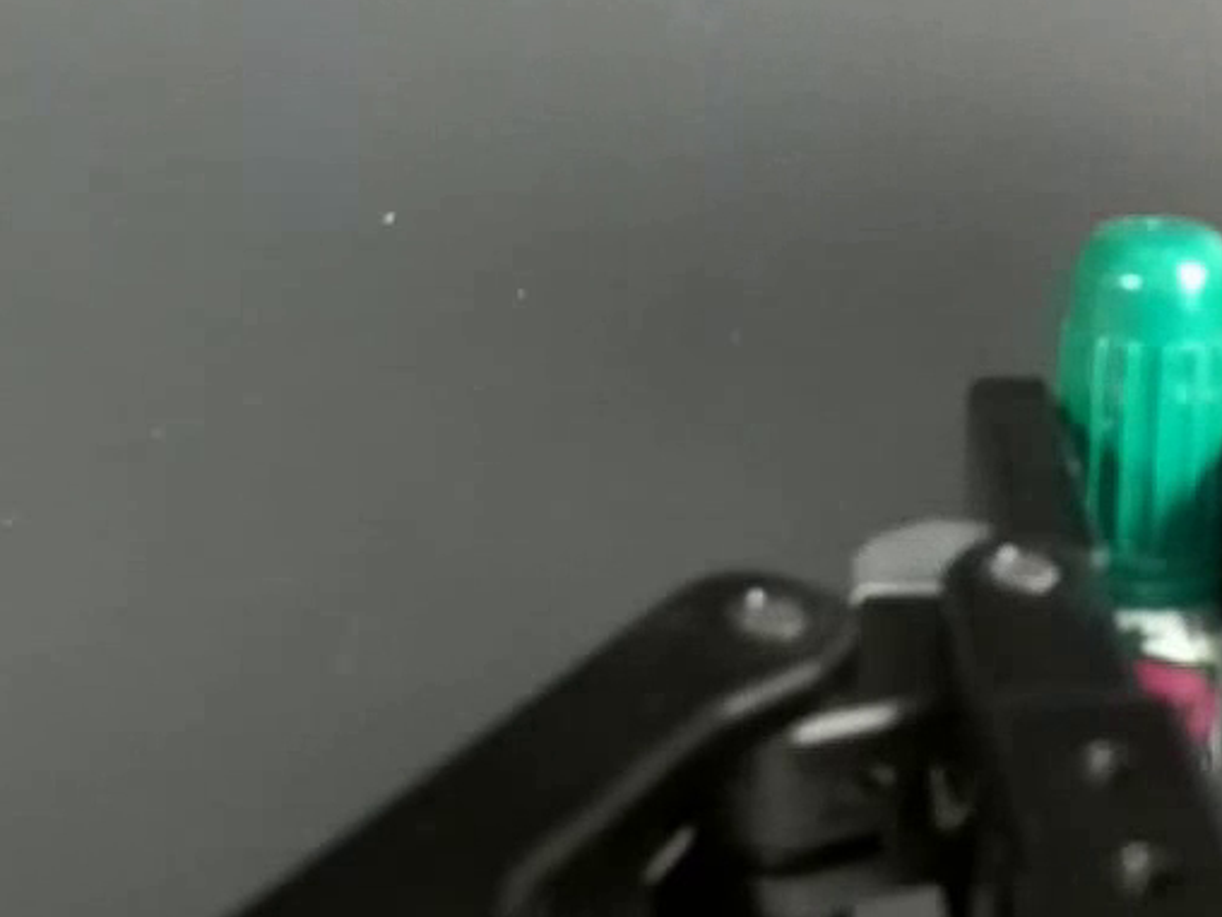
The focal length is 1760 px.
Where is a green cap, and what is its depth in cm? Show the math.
Pixel: (1151, 388)
Edge pixels: (1148, 217), (1148, 610)
Size in the image = 610 − 217 = 393 px
Real size ≈ 3.6 cm
Depth = focal length × real size / size in the image = 1760 × 3.6 / 393 = 16.1 cm
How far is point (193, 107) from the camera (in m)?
0.249
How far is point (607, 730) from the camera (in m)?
0.108
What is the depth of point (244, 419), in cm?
25.9
